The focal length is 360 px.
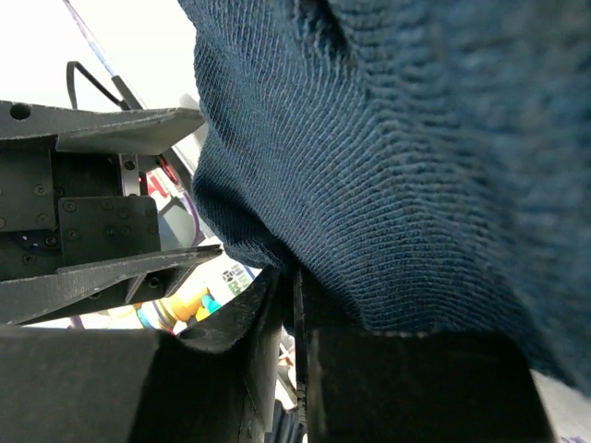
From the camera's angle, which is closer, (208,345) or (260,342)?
(208,345)

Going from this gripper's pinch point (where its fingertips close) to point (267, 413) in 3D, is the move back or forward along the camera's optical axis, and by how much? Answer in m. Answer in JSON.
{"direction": "back", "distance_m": 0.035}

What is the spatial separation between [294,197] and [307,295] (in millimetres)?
28

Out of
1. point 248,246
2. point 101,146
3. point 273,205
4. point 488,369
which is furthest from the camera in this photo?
point 101,146

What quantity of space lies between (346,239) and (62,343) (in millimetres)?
63

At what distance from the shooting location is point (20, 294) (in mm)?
158

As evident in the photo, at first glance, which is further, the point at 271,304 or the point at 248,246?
the point at 248,246

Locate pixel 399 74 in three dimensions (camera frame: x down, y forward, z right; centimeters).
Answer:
(-2.0, 4.9, 1.3)

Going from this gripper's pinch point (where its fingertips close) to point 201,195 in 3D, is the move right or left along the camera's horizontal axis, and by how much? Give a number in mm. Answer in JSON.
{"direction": "left", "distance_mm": 34}

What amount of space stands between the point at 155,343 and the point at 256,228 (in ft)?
0.319

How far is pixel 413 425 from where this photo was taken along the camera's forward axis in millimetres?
29

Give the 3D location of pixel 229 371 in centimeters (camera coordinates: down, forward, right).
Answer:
(2.5, 6.0, -1.2)

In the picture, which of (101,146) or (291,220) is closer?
(291,220)

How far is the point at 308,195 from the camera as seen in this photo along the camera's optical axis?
91 mm

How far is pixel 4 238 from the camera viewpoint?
0.591ft

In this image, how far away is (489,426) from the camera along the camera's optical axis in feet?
0.095

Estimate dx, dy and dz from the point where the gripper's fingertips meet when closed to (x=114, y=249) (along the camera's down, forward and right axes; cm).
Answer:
(-0.2, 5.1, -9.9)

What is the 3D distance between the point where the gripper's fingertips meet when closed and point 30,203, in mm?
138

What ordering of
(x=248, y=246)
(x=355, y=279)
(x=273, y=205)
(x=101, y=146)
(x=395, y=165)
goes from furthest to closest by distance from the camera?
1. (x=101, y=146)
2. (x=248, y=246)
3. (x=273, y=205)
4. (x=355, y=279)
5. (x=395, y=165)

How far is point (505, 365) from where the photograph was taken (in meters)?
0.032

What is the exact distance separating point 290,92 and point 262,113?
0.016 meters

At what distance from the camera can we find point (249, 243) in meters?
0.135

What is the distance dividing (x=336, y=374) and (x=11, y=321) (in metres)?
0.180

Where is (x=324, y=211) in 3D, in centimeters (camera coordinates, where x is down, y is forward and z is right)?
(-0.2, 8.9, 0.5)

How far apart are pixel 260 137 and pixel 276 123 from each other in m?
0.011

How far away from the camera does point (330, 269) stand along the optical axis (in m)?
0.101

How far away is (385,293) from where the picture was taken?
0.086m
